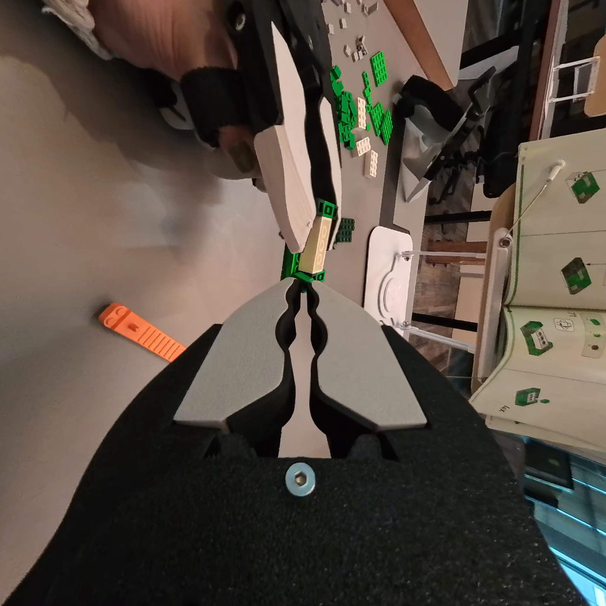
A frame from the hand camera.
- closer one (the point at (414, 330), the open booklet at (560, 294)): The open booklet at (560, 294)
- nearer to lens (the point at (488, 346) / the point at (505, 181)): The point at (488, 346)
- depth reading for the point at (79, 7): 4.6 inches
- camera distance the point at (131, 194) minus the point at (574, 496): -149.6 inches
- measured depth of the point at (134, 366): 7.4 inches
